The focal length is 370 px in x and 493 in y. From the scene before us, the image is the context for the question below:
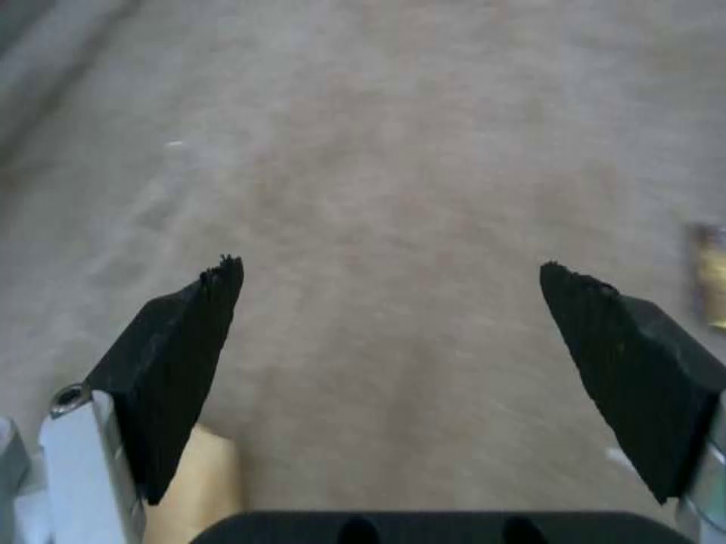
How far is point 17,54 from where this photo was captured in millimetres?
612

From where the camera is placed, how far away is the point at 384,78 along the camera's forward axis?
18.52 inches

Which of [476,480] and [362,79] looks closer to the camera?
[476,480]

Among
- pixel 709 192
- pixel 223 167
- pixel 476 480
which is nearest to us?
pixel 476 480

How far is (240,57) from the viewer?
530 mm

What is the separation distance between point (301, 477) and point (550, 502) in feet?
0.602

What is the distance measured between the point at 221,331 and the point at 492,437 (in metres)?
0.240

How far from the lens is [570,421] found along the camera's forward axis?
0.920ft

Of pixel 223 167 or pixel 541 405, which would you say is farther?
pixel 223 167

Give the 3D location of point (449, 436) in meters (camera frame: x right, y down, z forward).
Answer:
(0.066, 0.095, 0.288)

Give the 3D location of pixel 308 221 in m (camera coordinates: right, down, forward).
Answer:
(-0.060, -0.042, 0.392)

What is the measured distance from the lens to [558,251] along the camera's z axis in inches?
13.35

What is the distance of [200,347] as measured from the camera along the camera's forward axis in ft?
0.309

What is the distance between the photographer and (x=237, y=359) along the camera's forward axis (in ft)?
1.103

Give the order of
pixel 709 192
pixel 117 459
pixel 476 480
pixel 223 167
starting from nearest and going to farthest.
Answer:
pixel 117 459, pixel 476 480, pixel 709 192, pixel 223 167

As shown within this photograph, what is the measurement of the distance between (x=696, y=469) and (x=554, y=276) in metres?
0.052

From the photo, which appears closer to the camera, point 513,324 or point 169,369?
point 169,369

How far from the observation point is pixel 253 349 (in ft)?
1.111

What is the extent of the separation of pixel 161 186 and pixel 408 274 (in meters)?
0.312

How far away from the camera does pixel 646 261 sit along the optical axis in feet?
1.060

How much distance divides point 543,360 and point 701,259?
15.8 centimetres

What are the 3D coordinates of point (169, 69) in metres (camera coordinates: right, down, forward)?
(-0.288, -0.226, 0.538)

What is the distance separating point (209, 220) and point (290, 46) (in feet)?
0.787
